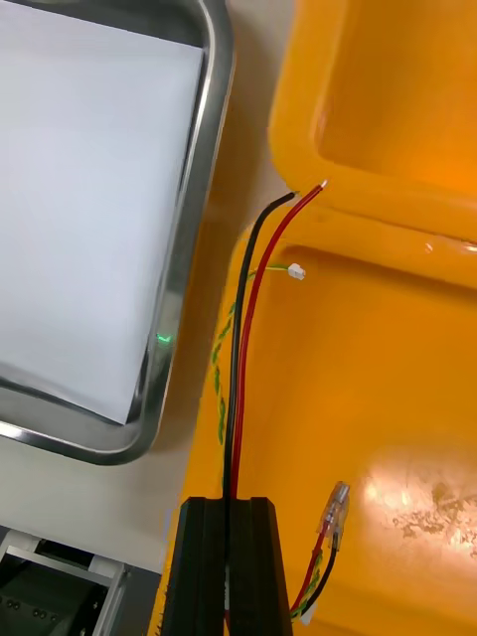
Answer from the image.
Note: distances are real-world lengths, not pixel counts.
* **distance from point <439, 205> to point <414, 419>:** 5.6in
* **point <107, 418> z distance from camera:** 9.9in
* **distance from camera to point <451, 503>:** 9.6in
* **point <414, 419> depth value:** 9.1in
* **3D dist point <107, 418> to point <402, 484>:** 7.5in
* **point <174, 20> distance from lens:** 6.9in
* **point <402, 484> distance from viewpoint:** 9.6in
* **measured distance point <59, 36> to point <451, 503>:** 13.5in
